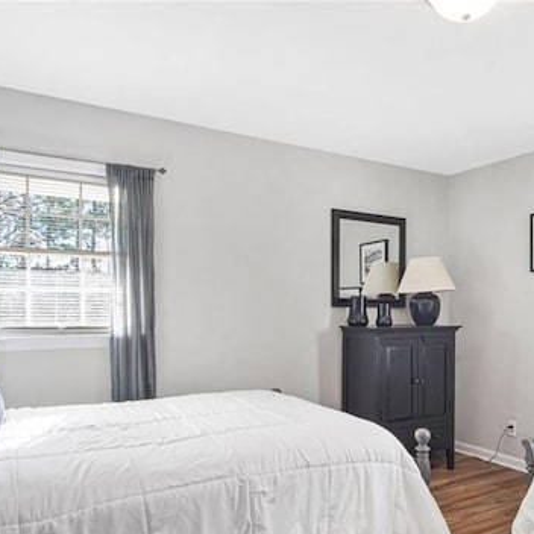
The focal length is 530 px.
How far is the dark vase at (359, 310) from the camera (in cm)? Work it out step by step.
Endpoints: (357, 294), (357, 326)
True size ≈ 25.4 cm
Apparent size = 326 − 294 = 32 px
Distance = focal length × true size / apparent size = 530 × 25.4 / 32 = 420.7 cm
